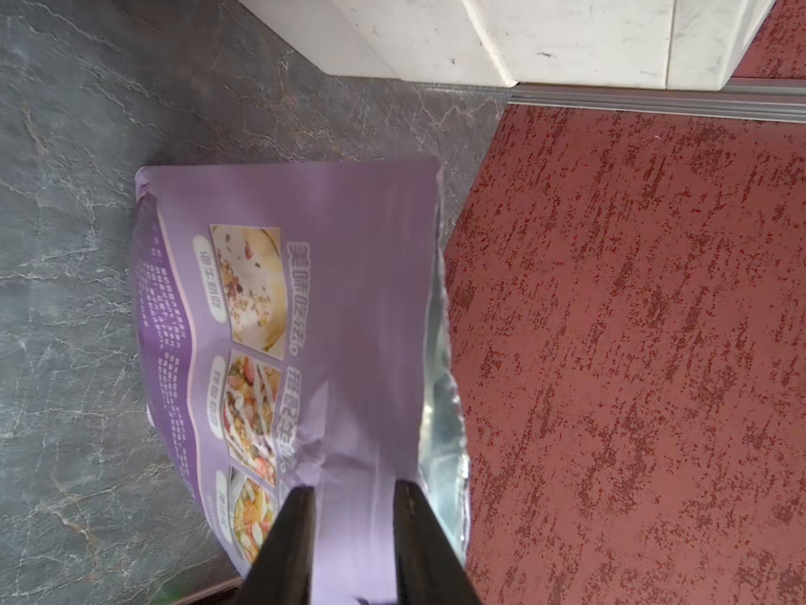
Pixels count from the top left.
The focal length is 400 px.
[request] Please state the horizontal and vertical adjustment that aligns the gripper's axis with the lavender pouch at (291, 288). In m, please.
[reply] The gripper should go 0.021 meters to the left and 0.028 meters up.
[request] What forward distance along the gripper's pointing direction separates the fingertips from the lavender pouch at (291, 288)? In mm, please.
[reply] 51 millimeters in the pointing direction.
